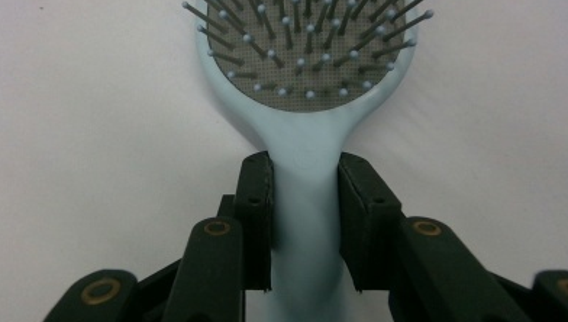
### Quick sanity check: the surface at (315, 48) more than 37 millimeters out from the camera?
yep

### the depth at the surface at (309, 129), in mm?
93 millimeters

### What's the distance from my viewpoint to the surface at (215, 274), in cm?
5.6 centimeters

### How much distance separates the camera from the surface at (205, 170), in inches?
4.6 inches

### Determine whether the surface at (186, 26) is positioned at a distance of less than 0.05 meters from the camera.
nope

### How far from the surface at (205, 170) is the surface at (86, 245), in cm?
5.1 centimeters

